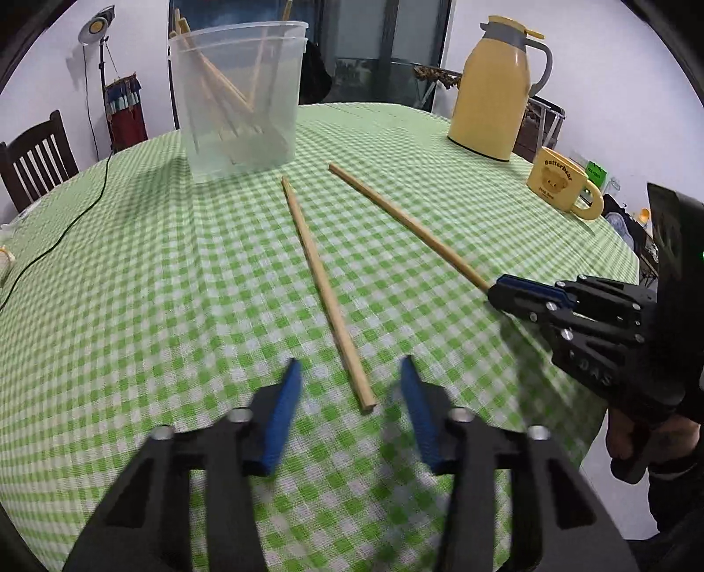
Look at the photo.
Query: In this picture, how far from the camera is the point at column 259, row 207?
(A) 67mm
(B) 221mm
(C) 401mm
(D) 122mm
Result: (B)
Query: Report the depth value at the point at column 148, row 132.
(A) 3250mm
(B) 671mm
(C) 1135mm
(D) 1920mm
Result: (C)
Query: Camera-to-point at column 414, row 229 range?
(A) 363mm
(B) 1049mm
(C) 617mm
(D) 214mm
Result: (D)
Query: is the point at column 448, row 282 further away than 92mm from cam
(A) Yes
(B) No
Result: (A)
